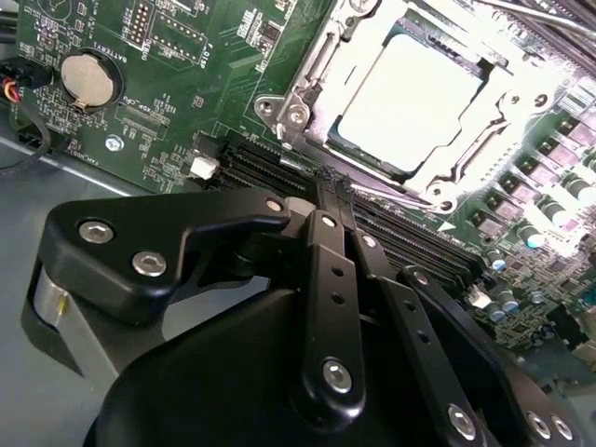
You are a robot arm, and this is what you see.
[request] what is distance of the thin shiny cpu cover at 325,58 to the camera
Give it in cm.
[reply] The thin shiny cpu cover at 325,58 sits about 13.4 cm away.
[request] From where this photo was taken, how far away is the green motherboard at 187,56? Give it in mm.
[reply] I'd estimate 142 mm.
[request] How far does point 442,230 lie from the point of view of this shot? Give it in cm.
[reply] I'd say 18.1 cm.
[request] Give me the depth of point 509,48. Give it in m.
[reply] I'd estimate 0.134 m.
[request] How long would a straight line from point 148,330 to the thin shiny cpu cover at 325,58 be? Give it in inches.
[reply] About 4.3 in, straight-line.
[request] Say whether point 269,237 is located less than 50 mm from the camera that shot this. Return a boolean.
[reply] false
